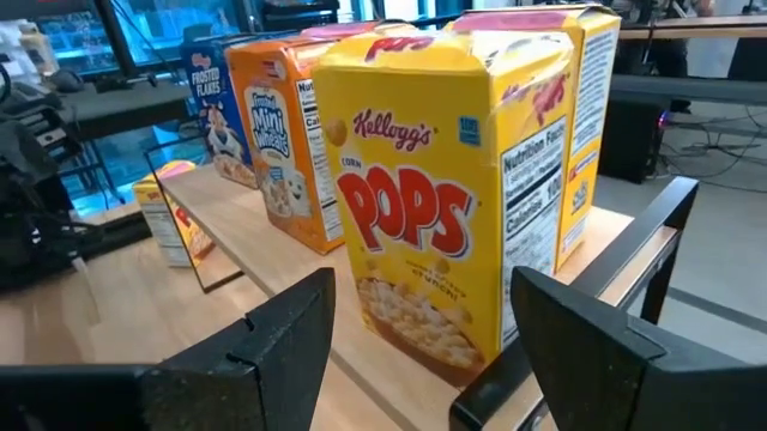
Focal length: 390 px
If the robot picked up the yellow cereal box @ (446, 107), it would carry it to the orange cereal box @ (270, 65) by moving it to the left in the frame.
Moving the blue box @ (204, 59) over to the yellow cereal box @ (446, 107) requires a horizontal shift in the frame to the right.
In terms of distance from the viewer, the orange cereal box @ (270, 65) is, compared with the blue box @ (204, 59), closer.
